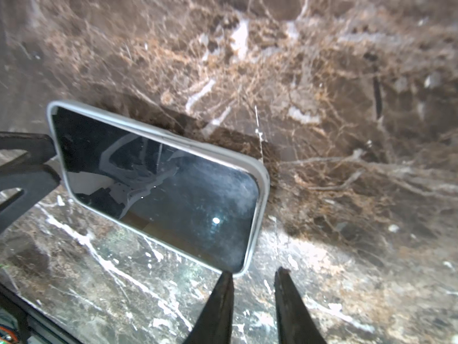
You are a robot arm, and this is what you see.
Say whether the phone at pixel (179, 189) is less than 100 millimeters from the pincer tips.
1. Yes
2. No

1. Yes

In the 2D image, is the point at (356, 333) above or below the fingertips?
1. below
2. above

1. below

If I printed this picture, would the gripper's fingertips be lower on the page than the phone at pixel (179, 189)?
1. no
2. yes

2. yes

